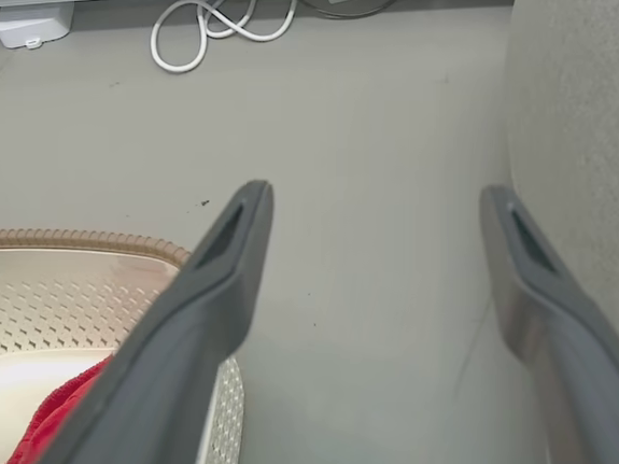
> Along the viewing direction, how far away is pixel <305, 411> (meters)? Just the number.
0.429
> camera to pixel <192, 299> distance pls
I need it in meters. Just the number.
0.081
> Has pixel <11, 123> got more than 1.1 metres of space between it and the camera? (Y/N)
N
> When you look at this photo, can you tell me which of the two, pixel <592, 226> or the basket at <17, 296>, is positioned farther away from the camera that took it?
basket at <17, 296>
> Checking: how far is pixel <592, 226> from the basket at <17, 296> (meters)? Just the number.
0.392
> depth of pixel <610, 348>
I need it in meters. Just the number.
0.068
